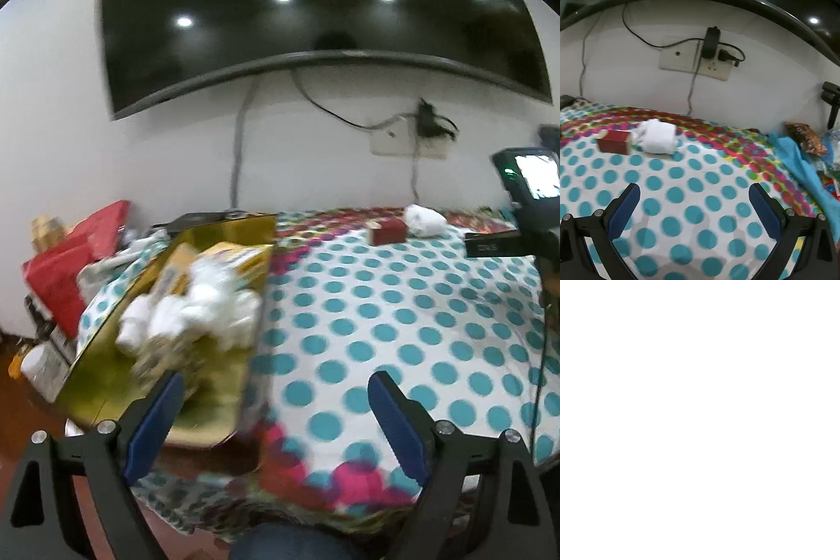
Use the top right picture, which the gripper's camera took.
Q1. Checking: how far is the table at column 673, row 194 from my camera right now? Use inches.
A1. The table at column 673, row 194 sits about 6.3 in away.

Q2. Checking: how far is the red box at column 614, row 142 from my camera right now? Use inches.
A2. The red box at column 614, row 142 sits about 7.0 in away.

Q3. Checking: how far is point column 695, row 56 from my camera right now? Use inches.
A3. Point column 695, row 56 sits about 10.4 in away.

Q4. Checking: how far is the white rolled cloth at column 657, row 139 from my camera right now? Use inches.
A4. The white rolled cloth at column 657, row 139 sits about 7.6 in away.

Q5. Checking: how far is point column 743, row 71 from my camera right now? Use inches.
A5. Point column 743, row 71 sits about 11.1 in away.

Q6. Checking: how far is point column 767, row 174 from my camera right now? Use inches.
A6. Point column 767, row 174 sits about 9.1 in away.

